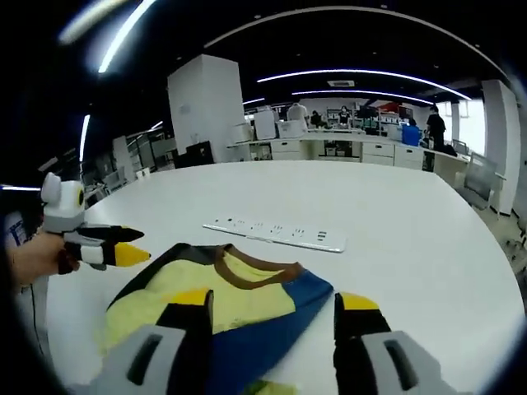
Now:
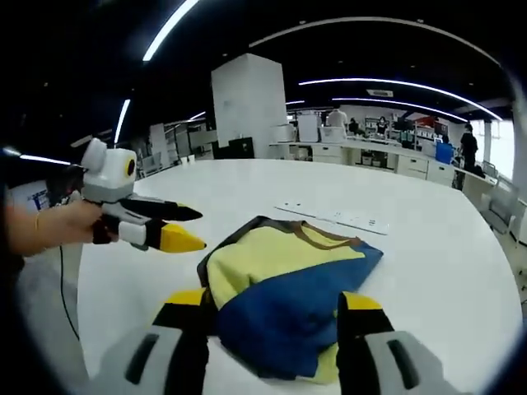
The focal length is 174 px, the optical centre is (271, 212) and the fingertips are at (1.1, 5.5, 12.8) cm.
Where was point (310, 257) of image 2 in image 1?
[228, 301]
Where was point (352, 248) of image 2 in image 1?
[285, 287]
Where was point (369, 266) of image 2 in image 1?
[307, 317]
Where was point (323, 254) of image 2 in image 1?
[244, 298]
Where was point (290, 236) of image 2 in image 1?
[208, 270]
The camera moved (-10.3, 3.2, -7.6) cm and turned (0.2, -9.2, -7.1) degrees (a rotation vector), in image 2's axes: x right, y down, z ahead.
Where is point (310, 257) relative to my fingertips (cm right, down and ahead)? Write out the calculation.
Match in image 1: (228, 301)
Lens distortion: too large to triangulate
Estimated depth: about 27.4 cm
Right of the camera: about 6.4 cm
Down from the camera: about 7.4 cm
Offset = (right, down, depth) - fingertips = (6.4, 7.4, 27.4) - (1.1, 5.5, 12.8) = (5.3, 1.9, 14.6) cm
Between the fingers? no
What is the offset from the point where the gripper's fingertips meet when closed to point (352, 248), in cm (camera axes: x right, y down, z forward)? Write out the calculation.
Match in image 1: (285, 287)
Lens distortion: too large to triangulate
Estimated depth: about 27.3 cm
Right of the camera: about 14.1 cm
Down from the camera: about 6.2 cm
Offset = (right, down, depth) - fingertips = (14.1, 6.2, 27.3) - (1.1, 5.5, 12.8) = (13.0, 0.7, 14.5) cm
Between the fingers? no
